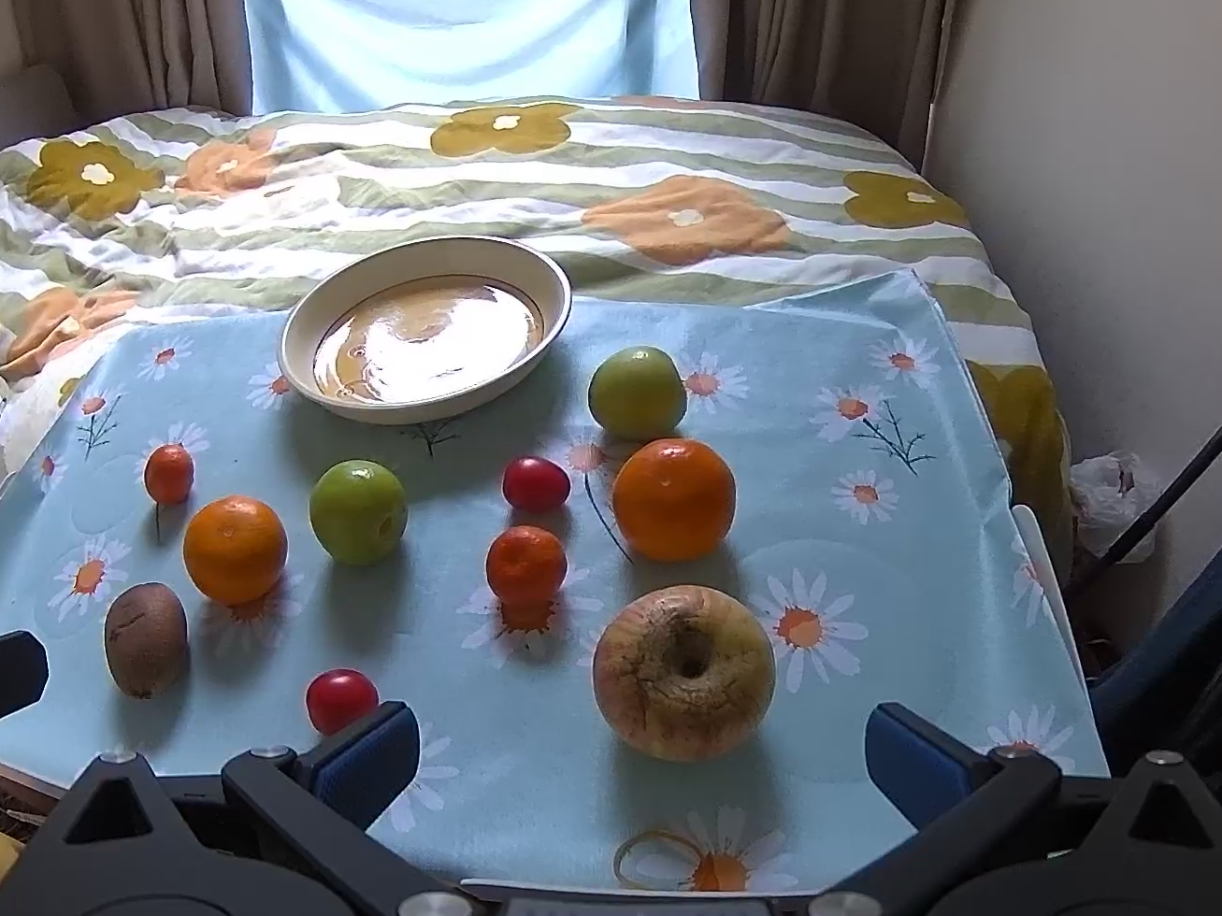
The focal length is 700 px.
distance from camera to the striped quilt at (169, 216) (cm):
97.1
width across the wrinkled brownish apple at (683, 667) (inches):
2.8
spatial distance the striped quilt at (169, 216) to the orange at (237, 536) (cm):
111.4
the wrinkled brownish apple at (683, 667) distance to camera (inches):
10.4
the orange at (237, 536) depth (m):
0.309
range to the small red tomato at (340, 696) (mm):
282
